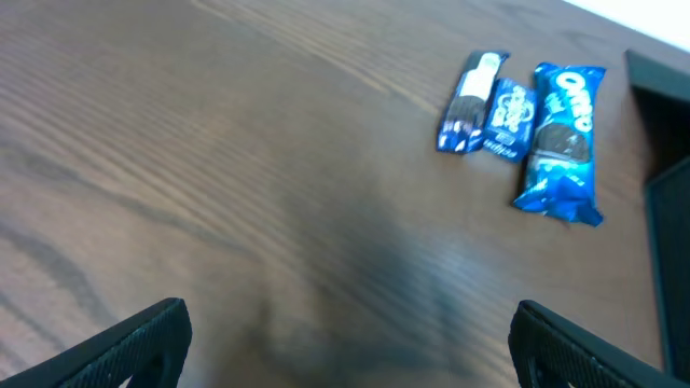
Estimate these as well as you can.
Input: If one arm comes in from the left edge of the photo and another from the right, which arm is nearer to the blue Eclipse gum pack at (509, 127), left or right?
Output: right
Input: In a top-to-bottom list of what's in the photo, would the Oreo packet at (556, 195) be placed after the blue Eclipse gum pack?
Output: yes
